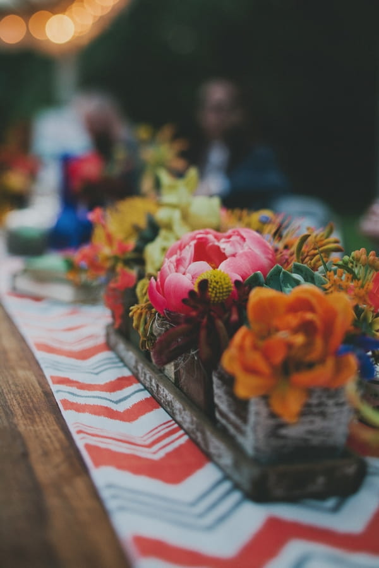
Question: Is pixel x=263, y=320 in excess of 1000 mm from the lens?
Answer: no

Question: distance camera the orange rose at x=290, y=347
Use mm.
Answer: Maybe 690 mm.

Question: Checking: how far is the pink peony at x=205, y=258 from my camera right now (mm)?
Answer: Maybe 873 mm.

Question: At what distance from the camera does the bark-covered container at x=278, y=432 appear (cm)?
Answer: About 70.4 cm.

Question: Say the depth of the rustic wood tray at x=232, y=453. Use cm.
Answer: 73.3 cm.

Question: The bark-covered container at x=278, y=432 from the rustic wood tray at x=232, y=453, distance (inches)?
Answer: They're about 2.2 in apart.

